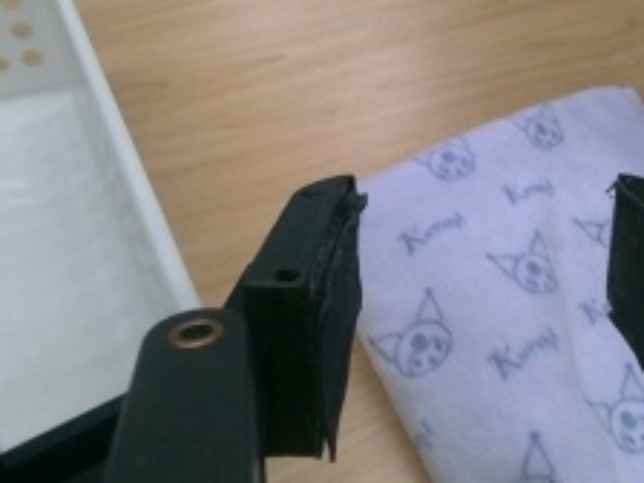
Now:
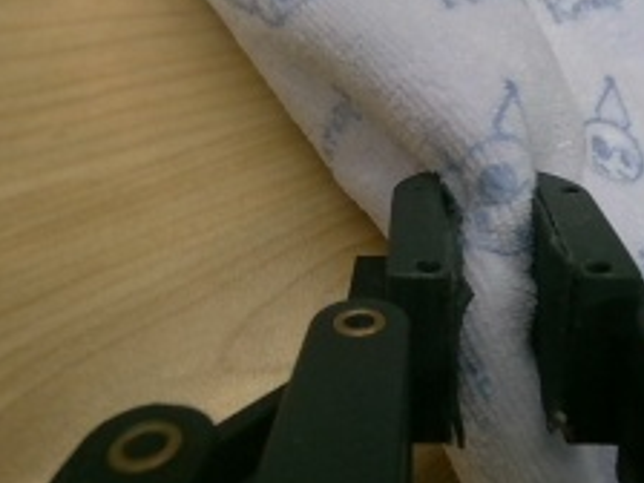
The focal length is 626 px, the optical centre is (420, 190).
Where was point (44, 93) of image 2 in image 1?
hidden
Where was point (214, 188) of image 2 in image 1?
[384, 462]
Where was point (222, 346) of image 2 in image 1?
out of view
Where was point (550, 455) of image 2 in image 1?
out of view
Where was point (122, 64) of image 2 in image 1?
hidden
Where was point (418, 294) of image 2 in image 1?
on the gripper
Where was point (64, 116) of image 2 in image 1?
hidden
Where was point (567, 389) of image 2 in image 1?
on the gripper
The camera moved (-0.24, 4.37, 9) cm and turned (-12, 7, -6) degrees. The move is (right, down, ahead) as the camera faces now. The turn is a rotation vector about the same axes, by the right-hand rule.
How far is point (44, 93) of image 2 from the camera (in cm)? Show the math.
In image 1: hidden, so can't triangulate
Estimated depth ≈ 13.2 cm
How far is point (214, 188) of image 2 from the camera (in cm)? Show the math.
In image 1: (384, 462)
Lens distortion: small
With the camera's turn undone = (384, 462) rotated by (12, -7, 6) degrees = (291, 312)
Disparity in y = 312 - 188 = 124 px
Pixels from centre = 312 - 190 = 122 px
Depth = (focal length · move down - pixels from centre · move ahead) / disparity = (626 · 4.37 - 122 · 9) / 124 = (2735.62 - 1098) / 124 = 1637.62 / 124 = 13.2 cm
